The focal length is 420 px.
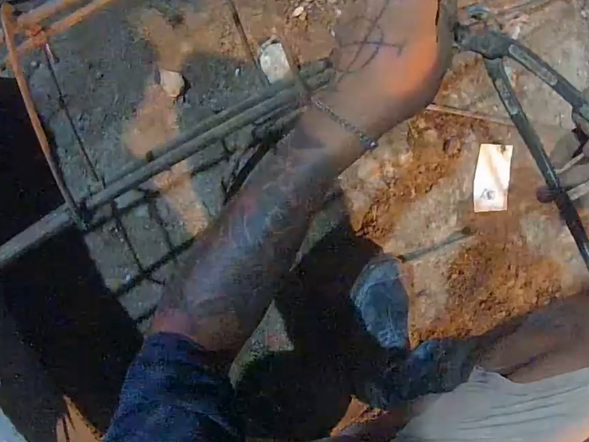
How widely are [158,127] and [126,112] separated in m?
0.05

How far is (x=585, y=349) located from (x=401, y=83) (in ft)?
0.94

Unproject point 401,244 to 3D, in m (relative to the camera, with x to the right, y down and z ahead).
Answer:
(0.160, 0.038, 0.619)

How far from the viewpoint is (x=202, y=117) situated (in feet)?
1.73

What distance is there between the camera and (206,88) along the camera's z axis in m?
0.52

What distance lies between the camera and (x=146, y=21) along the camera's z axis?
47.8 centimetres

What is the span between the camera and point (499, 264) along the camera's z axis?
0.69 m

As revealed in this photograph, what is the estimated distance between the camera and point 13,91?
59.2 cm

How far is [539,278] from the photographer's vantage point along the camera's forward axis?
727 mm

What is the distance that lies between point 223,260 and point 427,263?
1.528 feet

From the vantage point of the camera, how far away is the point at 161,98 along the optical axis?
1.629ft

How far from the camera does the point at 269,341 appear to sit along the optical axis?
569mm

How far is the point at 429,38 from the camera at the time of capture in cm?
22.8

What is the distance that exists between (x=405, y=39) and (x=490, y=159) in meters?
0.52

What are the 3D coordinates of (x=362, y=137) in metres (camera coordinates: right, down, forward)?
(0.039, -0.048, 0.237)

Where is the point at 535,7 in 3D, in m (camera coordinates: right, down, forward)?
(0.494, -0.425, 0.668)
